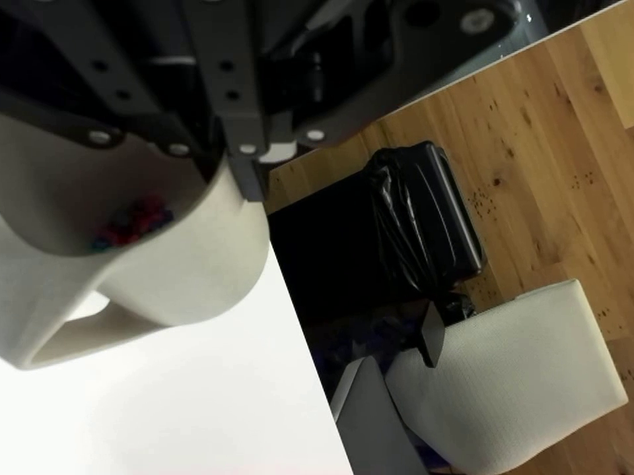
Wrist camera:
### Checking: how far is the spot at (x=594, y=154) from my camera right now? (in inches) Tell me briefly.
Maybe 63.7 in.

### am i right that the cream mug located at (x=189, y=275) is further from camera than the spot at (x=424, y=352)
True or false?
false

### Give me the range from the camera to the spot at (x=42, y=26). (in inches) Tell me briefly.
About 3.0 in.

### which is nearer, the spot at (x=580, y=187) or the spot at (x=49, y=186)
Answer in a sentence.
The spot at (x=49, y=186) is closest.

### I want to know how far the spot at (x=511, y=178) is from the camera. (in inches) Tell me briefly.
About 67.9 in.

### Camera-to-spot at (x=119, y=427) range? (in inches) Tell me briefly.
11.9 in from the camera.

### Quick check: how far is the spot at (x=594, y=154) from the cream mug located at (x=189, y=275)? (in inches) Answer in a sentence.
They're about 70.2 in apart.

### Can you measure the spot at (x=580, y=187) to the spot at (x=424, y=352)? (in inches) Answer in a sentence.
My estimate is 38.0 in.

